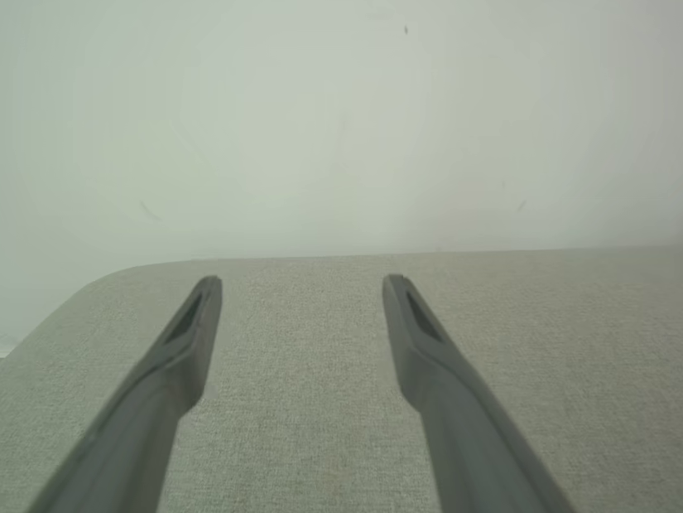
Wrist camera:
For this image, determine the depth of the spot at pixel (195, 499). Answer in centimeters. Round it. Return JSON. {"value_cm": 21}
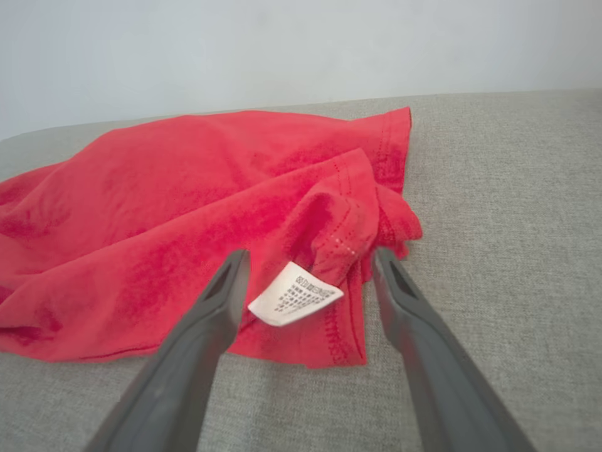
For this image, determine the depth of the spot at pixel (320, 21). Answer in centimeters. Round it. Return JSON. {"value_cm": 44}
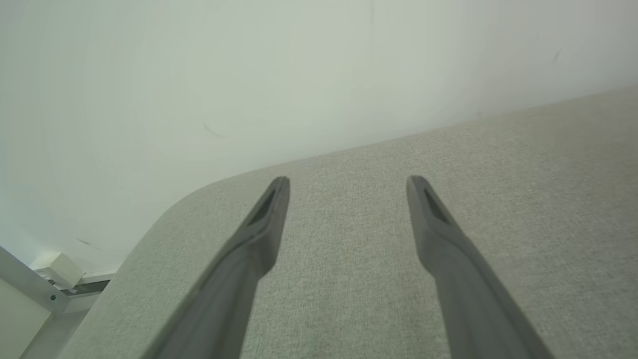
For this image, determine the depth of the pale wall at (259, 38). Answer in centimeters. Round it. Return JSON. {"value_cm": 45}
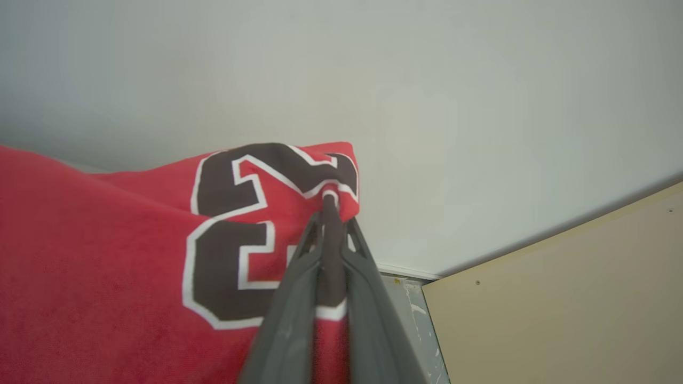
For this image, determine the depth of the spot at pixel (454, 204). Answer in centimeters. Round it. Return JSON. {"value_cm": 49}
